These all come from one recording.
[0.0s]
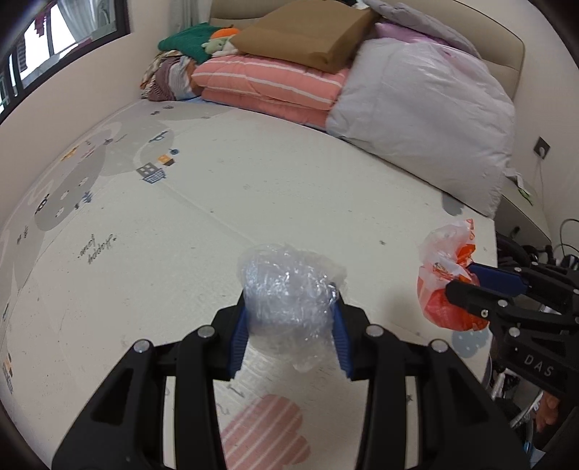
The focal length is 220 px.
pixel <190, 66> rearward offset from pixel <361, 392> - 0.464 m
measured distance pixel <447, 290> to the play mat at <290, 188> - 0.349 m
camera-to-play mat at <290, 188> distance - 0.427 m
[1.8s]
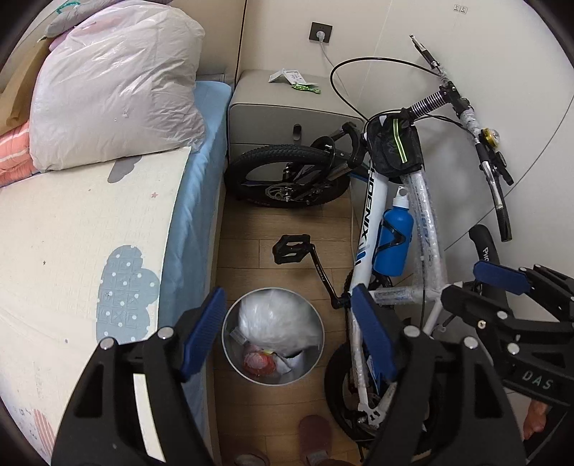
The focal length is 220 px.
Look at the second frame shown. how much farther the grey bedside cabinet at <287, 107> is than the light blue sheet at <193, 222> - 0.224 m
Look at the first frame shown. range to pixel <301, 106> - 0.550 m
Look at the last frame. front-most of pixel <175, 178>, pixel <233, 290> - Pixel <175, 178>
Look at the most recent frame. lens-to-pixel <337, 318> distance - 0.733 m
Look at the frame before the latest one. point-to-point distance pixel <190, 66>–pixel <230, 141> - 0.599 m
